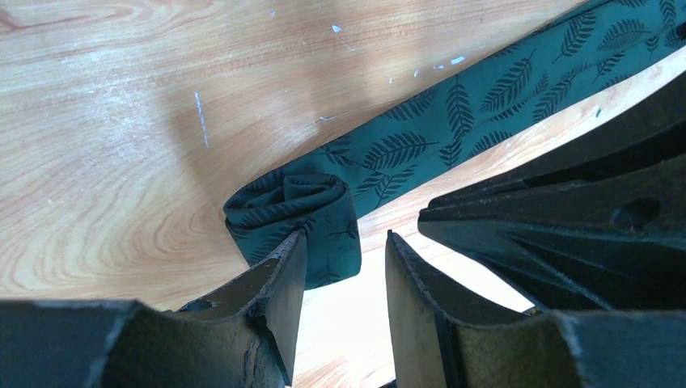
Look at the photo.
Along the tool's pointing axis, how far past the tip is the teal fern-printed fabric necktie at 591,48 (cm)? 12.1 cm.
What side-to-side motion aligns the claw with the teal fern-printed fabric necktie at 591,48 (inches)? 5.8 in to the right.
